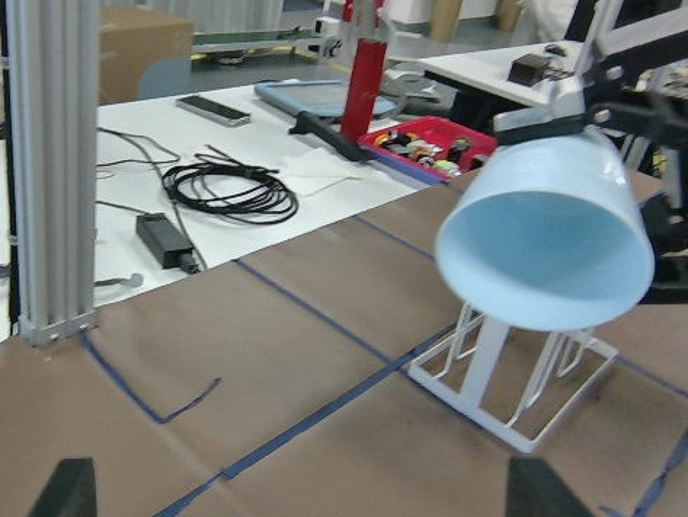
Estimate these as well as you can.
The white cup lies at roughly 38.5 cm from the camera.
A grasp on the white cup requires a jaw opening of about 10.8 cm.
